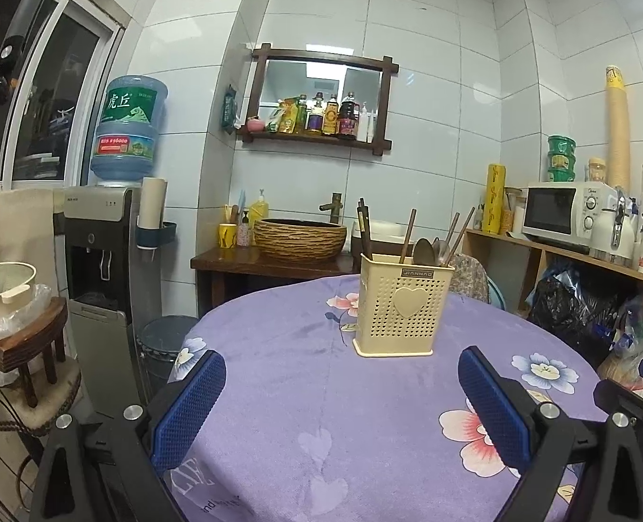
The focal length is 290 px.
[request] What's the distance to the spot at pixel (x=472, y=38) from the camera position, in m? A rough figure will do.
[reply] 1.25 meters.
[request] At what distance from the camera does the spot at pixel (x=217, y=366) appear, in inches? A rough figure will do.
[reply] 4 inches.
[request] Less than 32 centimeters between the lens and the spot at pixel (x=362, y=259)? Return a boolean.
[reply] False
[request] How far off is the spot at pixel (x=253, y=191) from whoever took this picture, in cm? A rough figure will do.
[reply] 142 centimeters.
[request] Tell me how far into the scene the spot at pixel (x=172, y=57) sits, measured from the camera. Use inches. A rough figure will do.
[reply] 35 inches.
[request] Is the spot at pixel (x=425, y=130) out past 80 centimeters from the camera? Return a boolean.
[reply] True
